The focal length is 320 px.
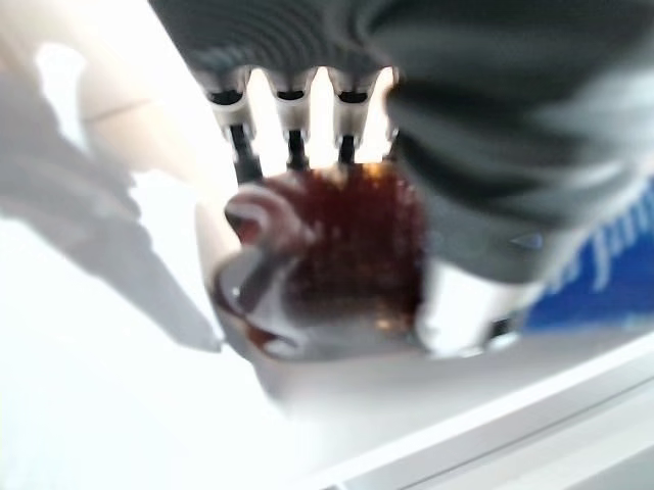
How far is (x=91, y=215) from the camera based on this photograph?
19.2cm

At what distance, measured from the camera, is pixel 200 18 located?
0.224 feet

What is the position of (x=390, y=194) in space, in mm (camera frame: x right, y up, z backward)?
(19, 22, -105)

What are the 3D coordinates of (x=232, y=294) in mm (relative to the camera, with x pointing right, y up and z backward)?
(-36, -12, -115)

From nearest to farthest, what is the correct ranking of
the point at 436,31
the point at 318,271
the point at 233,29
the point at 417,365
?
the point at 436,31
the point at 233,29
the point at 318,271
the point at 417,365

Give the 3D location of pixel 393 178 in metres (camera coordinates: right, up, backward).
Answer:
(0.020, 0.028, -0.105)

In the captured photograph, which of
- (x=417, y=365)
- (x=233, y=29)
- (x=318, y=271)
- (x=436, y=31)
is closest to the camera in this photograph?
(x=436, y=31)

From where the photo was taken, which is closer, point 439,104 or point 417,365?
point 439,104

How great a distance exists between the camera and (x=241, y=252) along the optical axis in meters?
0.118

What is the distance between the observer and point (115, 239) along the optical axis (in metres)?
0.190

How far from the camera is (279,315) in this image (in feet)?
0.354

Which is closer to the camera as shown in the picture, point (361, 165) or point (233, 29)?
point (233, 29)

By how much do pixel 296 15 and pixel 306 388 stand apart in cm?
15.4

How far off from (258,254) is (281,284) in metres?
0.014

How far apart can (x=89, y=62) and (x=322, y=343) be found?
0.275 m

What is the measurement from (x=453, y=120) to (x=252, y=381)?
158 millimetres

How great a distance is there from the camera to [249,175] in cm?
15.3

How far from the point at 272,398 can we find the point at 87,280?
12.7 centimetres

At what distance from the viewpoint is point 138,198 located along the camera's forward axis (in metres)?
0.208

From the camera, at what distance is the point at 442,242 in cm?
7.3

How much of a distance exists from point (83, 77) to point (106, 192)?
0.104 meters

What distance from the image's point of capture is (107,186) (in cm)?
20.4

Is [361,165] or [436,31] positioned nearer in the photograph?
[436,31]
